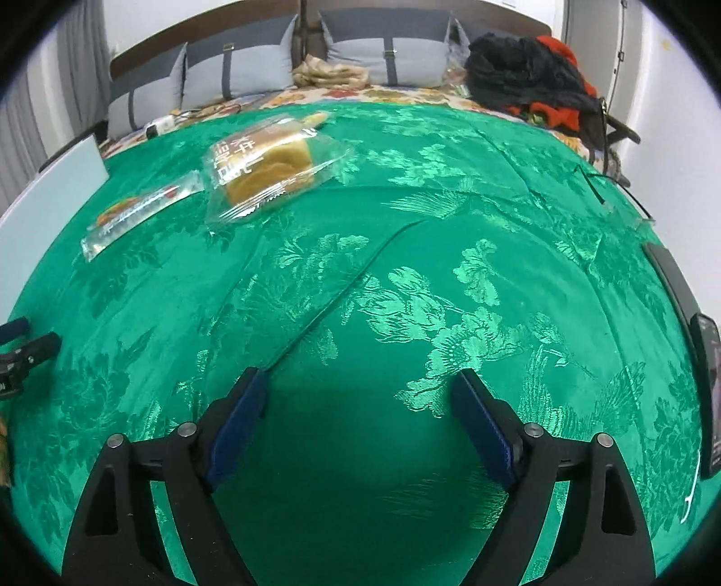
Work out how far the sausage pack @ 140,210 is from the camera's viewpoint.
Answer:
approx. 200 millimetres
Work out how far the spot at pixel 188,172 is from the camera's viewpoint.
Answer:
approx. 269 millimetres
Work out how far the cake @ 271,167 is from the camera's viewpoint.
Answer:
approx. 173 millimetres
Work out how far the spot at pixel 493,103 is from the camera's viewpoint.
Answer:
approx. 753 millimetres
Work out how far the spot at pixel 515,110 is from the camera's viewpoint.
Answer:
approx. 720 millimetres
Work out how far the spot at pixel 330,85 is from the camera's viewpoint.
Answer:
approx. 856 millimetres
